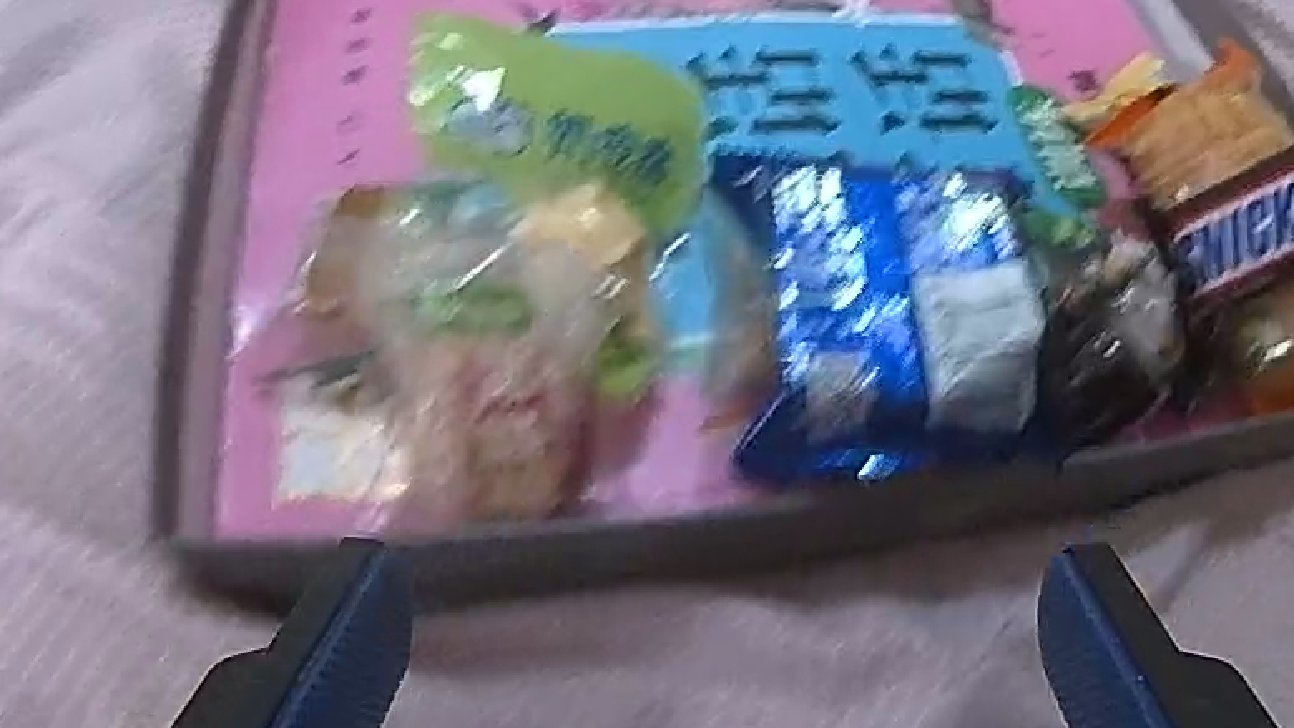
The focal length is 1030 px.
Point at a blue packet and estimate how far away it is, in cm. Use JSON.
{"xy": [899, 281], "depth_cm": 18.3}
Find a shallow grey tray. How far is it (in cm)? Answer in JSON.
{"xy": [769, 529], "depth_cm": 18.7}
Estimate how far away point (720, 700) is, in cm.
18.5
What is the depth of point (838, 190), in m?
0.193
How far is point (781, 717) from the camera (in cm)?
18.4
